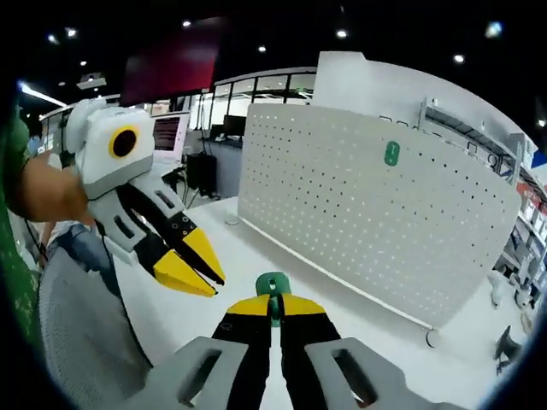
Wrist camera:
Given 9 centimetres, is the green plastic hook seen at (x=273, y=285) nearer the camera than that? nope
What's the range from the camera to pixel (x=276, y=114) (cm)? 40.0
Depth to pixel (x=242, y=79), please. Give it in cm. 404.2
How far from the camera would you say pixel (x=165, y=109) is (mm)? 3646
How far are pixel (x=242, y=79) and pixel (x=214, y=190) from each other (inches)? 143.7
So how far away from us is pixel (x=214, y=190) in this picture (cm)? 265.1
